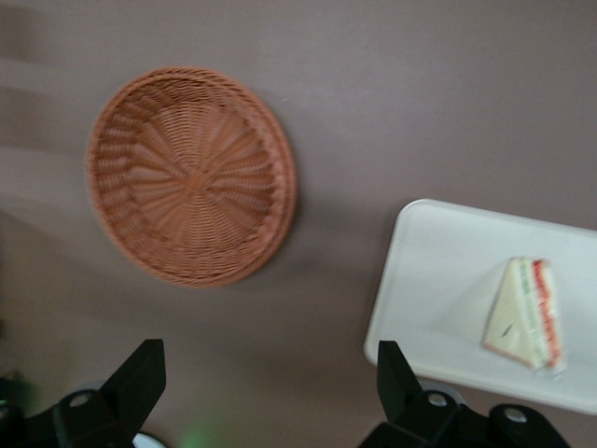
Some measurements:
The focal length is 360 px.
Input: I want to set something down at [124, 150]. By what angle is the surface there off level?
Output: 56°
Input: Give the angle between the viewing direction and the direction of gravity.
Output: 15°
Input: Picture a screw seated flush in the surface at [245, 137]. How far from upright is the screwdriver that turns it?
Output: 1°
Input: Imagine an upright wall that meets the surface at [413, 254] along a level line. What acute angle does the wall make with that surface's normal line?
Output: 1°
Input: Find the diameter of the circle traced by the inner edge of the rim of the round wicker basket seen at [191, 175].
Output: 11 inches
